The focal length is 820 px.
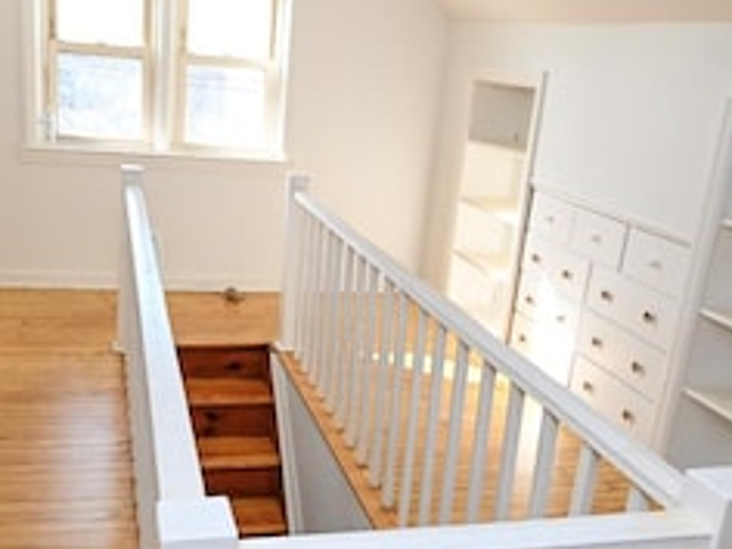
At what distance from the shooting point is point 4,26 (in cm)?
428

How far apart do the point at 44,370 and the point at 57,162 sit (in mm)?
1443

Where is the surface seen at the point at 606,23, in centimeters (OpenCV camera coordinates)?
(99, -104, 352)

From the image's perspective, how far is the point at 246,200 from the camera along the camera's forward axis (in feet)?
15.8

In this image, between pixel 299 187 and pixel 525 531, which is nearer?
pixel 525 531

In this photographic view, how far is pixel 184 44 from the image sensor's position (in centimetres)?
465

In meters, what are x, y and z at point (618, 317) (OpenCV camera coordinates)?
(0.99, 0.18, 3.29)

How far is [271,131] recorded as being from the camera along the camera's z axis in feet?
16.0

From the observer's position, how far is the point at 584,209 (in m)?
3.58

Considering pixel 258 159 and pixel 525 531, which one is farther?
pixel 258 159

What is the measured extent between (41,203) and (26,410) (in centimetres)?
176

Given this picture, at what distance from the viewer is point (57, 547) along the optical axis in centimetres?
233

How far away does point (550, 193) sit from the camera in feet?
12.7

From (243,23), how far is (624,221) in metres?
2.57

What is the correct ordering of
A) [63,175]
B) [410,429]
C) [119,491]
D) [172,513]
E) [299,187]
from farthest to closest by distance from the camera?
[63,175] → [299,187] → [119,491] → [410,429] → [172,513]

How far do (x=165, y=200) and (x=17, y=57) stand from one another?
109 cm

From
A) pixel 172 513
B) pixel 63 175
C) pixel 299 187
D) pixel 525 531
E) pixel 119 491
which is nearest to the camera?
pixel 172 513

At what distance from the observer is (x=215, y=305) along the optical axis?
449cm

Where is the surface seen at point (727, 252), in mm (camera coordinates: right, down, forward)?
(1220, -68, 2867)

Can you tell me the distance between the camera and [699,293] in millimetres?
2875

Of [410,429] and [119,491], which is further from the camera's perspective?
[119,491]

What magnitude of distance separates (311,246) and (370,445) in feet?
2.99

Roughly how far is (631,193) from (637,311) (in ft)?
1.55
